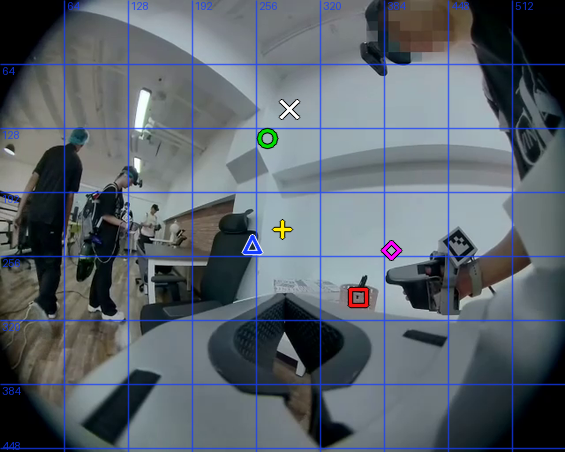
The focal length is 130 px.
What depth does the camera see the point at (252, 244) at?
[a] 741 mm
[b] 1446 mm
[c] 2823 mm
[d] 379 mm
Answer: a
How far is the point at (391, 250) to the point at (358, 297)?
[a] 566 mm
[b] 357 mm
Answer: a
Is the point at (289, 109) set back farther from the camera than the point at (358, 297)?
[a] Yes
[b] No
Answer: a
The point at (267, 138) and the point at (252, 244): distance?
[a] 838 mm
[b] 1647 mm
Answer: a
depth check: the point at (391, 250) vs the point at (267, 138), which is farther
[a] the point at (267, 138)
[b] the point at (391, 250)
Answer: a
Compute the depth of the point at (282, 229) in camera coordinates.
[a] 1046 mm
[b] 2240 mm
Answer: a
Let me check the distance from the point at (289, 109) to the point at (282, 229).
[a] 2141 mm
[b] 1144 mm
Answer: b
